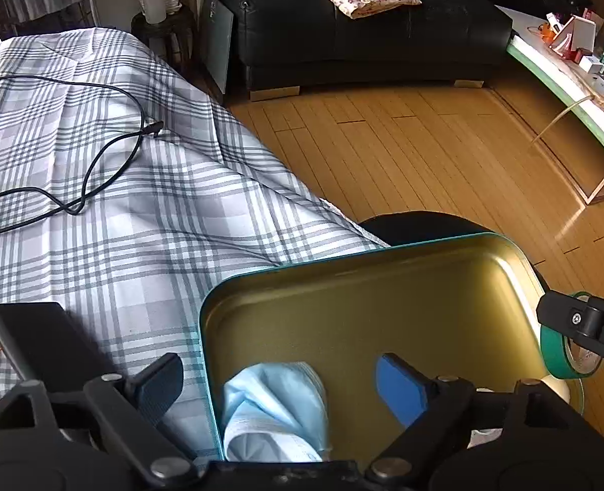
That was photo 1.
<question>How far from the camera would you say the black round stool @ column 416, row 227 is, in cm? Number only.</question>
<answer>48.1</answer>
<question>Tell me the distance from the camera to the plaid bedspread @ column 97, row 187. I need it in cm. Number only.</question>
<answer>34.6</answer>
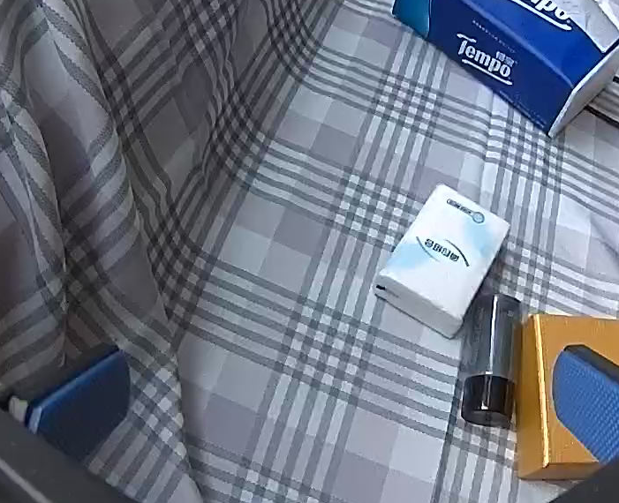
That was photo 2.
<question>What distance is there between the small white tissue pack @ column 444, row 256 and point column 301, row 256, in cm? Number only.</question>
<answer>8.2</answer>
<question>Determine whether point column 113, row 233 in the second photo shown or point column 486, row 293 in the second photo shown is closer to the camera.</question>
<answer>point column 113, row 233 in the second photo shown</answer>
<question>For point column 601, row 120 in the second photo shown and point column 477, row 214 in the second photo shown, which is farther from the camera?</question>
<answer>point column 601, row 120 in the second photo shown</answer>
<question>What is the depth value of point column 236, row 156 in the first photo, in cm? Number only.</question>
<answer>48.1</answer>
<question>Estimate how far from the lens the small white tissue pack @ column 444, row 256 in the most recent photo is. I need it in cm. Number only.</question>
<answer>35.9</answer>
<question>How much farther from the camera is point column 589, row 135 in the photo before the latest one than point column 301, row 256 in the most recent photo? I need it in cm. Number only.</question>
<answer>86.7</answer>
